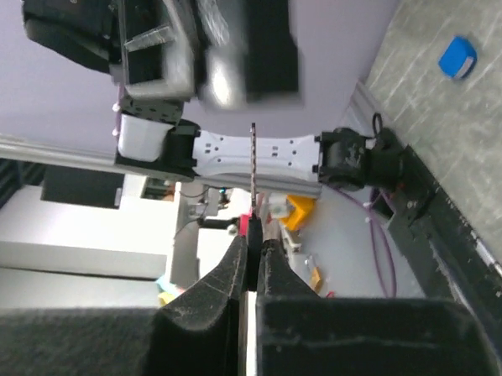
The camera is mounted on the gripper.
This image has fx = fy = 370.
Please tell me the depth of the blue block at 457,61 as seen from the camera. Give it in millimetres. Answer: The blue block at 457,61 sits about 475 millimetres away.
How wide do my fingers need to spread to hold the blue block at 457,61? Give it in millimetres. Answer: I'd put it at 45 millimetres.
